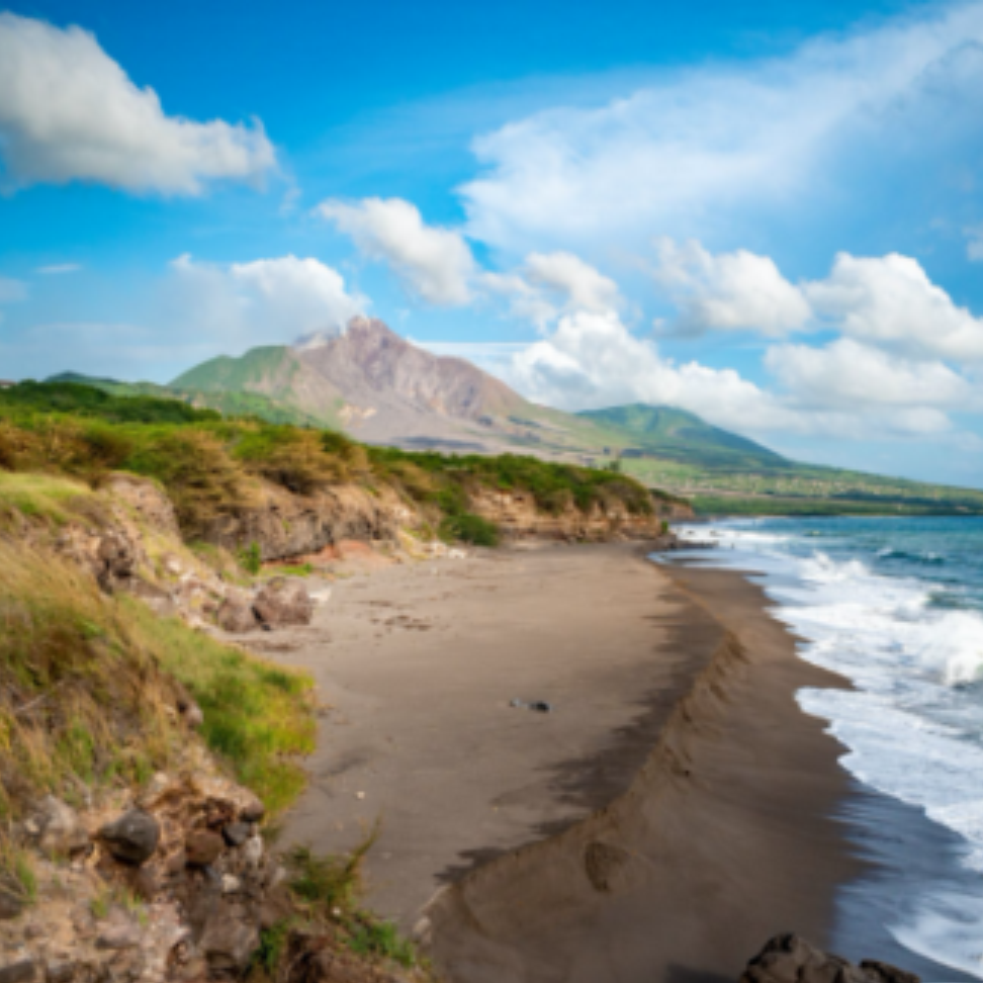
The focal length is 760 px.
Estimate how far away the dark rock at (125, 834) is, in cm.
361.1
